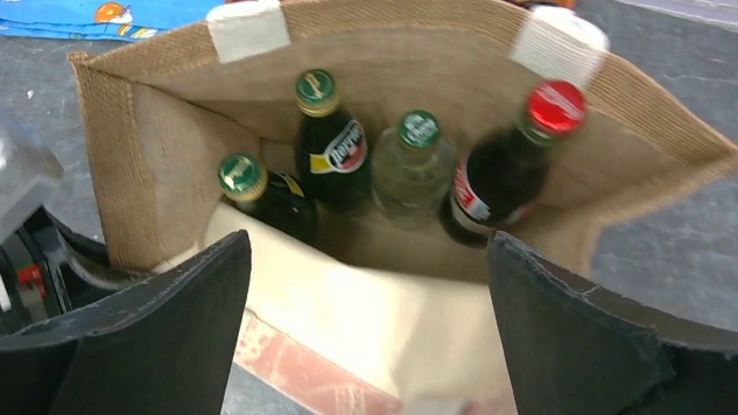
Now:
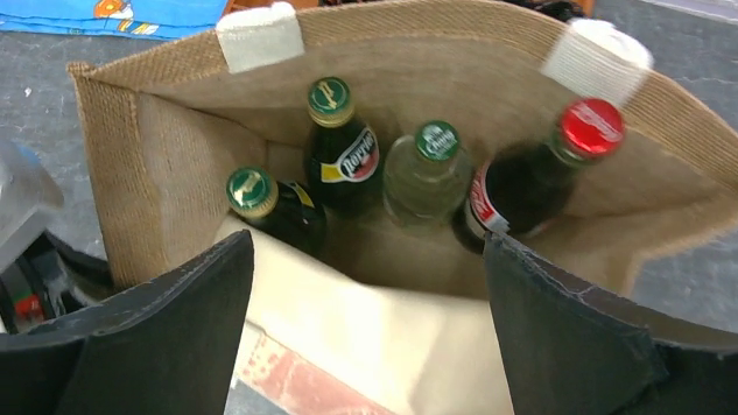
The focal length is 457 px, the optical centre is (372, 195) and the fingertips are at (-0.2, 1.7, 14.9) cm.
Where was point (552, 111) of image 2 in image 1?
[521, 95]
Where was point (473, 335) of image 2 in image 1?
[456, 314]
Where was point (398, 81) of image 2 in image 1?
[381, 73]
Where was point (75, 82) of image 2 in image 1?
[75, 73]
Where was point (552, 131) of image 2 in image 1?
[521, 113]
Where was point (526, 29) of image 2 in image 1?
[494, 17]
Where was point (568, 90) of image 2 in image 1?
[535, 74]
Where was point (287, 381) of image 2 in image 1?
[277, 361]
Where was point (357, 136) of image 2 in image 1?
[344, 127]
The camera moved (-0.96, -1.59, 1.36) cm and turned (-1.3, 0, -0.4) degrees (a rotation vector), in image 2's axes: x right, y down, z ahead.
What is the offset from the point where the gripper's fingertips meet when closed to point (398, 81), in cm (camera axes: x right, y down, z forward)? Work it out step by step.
In image 1: (381, 73)
Lens distortion: small
With the camera's turn undone = (381, 73) rotated by (1.3, 0, 0.4) degrees = (382, 62)
Parallax in y = 62 - 81 = -19 px
Pixels from centre = 62 - 195 = -133 px
Depth = (focal length · move down - pixels from centre · move ahead) / parallax = (457 · (-1.59) - (-133) · 1.36) / (-19) = (-726.63 - (-180.88)) / (-19) = -545.75 / (-19) = 28.7 cm
Right of the camera = (x - centre x) · depth / focal length = (398 - 372) · 28.7 / 457 = 1.6 cm
Down from the camera = (y - centre y) · depth / focal length = (81 - 195) · 28.7 / 457 = -7.2 cm
From the fingertips = (right, down, depth) - fingertips = (1.6, -7.2, 28.7) - (-0.2, 1.7, 14.9) = (1.8, -8.9, 13.8) cm
Between the fingers? no
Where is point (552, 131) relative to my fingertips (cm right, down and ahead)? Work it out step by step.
In image 1: (521, 113)
Lens distortion: small
With the camera's turn undone = (521, 113) rotated by (1.3, 0, 0.4) degrees = (522, 103)
Parallax in x = 522 - 552 = -30 px
Pixels from centre = 522 - 372 = 150 px
Depth = (focal length · move right - pixels from centre · move ahead) / parallax = (457 · (-0.96) - 150 · 1.36) / (-30) = (-438.72 - 204) / (-30) = -642.72 / (-30) = 21.4 cm
Right of the camera = (x - centre x) · depth / focal length = (552 - 372) · 21.4 / 457 = 8.4 cm
Down from the camera = (y - centre y) · depth / focal length = (131 - 195) · 21.4 / 457 = -3.0 cm
From the fingertips = (right, down, depth) - fingertips = (8.4, -3.0, 21.4) - (-0.2, 1.7, 14.9) = (8.6, -4.7, 6.5) cm
Between the fingers? no
